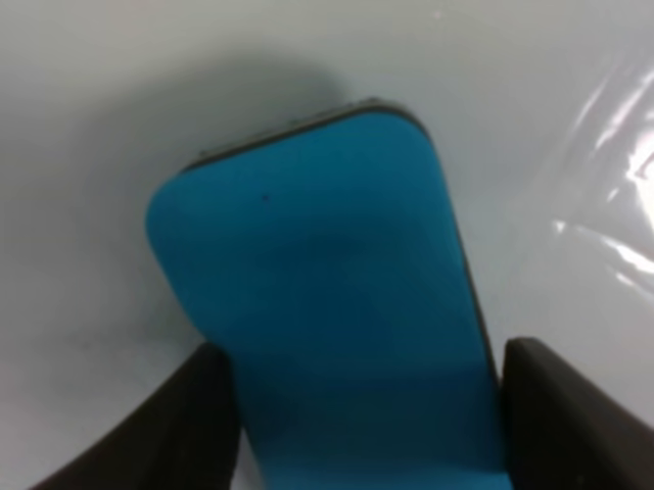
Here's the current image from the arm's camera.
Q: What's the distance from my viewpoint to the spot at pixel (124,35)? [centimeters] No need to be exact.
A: Its depth is about 10 cm.
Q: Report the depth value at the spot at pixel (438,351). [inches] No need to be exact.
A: About 4 in from the camera.
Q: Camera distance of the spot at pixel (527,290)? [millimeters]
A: Roughly 121 mm from the viewpoint.
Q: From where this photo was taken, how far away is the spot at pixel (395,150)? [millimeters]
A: It's 89 mm away.
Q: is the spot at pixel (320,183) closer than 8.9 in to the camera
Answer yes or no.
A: yes
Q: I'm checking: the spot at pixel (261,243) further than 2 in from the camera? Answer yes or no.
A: yes
